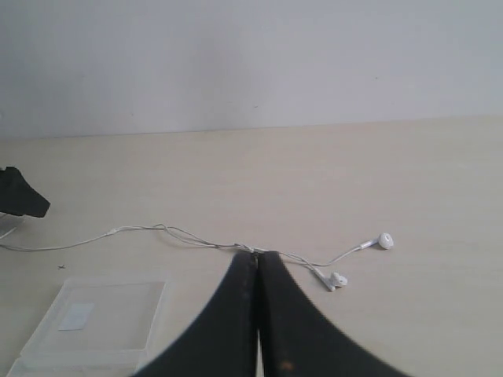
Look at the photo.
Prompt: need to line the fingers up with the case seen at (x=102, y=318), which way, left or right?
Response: Left

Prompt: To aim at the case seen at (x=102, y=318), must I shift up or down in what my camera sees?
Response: Down

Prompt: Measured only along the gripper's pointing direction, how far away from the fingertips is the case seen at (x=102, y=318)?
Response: About 201 mm

